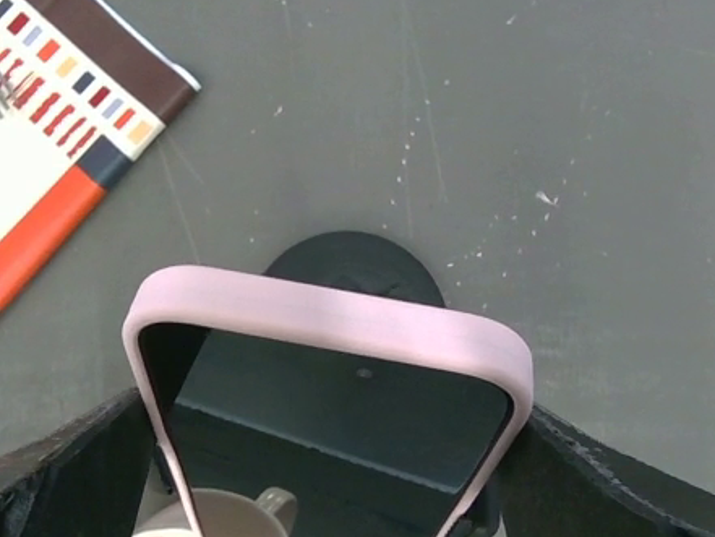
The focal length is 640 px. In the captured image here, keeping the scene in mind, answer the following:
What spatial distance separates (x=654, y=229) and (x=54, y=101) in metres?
0.35

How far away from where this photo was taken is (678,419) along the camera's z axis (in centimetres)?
35.0

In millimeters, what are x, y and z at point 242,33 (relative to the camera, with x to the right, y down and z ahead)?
(-68, -138, 382)

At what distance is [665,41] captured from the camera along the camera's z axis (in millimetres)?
377

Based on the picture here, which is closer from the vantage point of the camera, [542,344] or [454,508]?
[454,508]

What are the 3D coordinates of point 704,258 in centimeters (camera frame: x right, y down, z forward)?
(19.4, -0.5, 36.0)

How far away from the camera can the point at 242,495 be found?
15.4 cm

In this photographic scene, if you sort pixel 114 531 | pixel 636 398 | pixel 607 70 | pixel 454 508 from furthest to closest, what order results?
pixel 607 70, pixel 636 398, pixel 454 508, pixel 114 531

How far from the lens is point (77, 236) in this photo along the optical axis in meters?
0.37

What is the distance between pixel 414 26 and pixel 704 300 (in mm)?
227

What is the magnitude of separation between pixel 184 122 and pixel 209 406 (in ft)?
0.93

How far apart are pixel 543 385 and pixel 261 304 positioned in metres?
0.28

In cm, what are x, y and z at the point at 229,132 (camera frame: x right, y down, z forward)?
(-7.5, -7.9, 37.5)

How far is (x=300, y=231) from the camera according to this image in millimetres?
366

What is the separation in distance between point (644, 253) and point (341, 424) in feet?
0.96

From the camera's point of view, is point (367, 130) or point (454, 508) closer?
point (454, 508)

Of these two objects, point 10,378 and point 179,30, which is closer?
point 10,378

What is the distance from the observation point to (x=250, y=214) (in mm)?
368

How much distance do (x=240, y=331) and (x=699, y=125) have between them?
0.35m

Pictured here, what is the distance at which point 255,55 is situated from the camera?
38.0 centimetres

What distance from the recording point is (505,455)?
0.433 ft

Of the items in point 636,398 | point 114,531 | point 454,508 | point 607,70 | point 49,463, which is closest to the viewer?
point 49,463

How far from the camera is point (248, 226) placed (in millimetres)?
367
